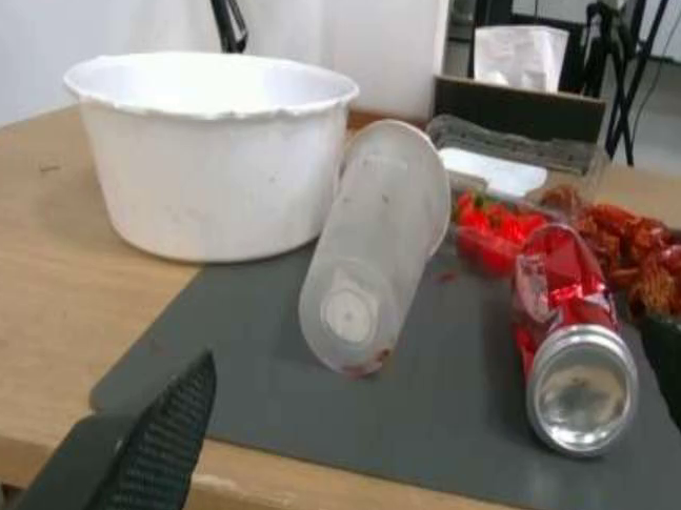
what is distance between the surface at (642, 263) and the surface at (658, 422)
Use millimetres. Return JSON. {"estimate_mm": 139}
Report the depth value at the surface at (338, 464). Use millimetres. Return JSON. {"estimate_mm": 240}
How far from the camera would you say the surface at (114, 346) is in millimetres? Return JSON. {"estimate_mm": 309}
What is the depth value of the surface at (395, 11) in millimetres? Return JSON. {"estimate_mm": 736}
